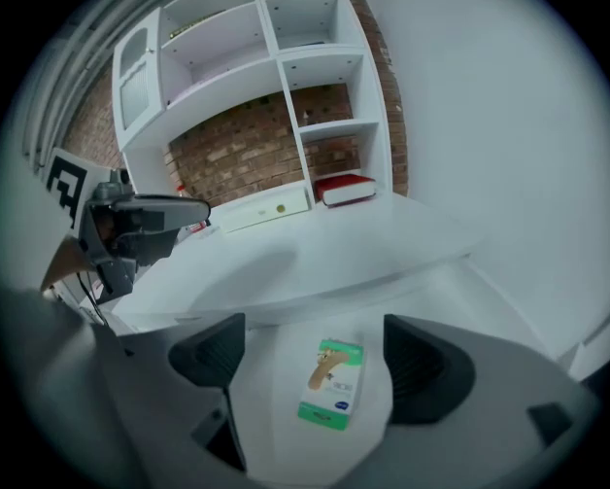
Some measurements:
- Estimate depth: point (x=419, y=228).
A: 13 centimeters
B: 25 centimeters
- B
- Estimate depth: point (x=226, y=311).
A: 165 centimeters
B: 82 centimeters
C: 41 centimeters
D: 20 centimeters
- D
- Estimate depth: point (x=273, y=331).
A: 28 centimeters
B: 50 centimeters
C: 157 centimeters
D: 88 centimeters
- A
- Estimate depth: point (x=288, y=163).
A: 265 centimeters
B: 135 centimeters
C: 69 centimeters
- C
- Estimate depth: point (x=386, y=183).
A: 45 centimeters
B: 21 centimeters
C: 5 centimeters
D: 10 centimeters
- A
- Estimate depth: point (x=282, y=375).
A: 20 centimeters
B: 52 centimeters
C: 33 centimeters
D: 13 centimeters
- A
